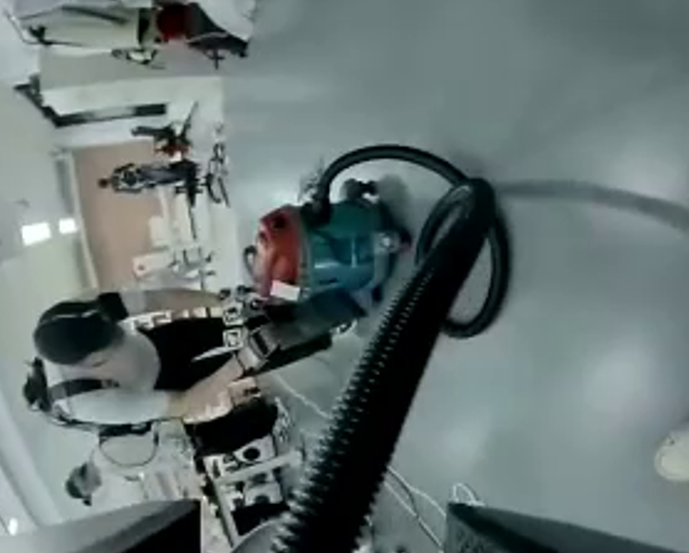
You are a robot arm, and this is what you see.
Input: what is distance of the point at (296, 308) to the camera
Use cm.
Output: I'd say 133 cm.
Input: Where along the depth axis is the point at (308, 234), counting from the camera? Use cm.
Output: Approximately 110 cm.
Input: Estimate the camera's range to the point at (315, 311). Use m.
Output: 1.34 m, roughly.
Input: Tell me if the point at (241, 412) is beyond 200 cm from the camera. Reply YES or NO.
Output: YES
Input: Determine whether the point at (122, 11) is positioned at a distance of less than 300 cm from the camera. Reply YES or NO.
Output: YES
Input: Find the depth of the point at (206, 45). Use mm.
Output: Its depth is about 2235 mm.
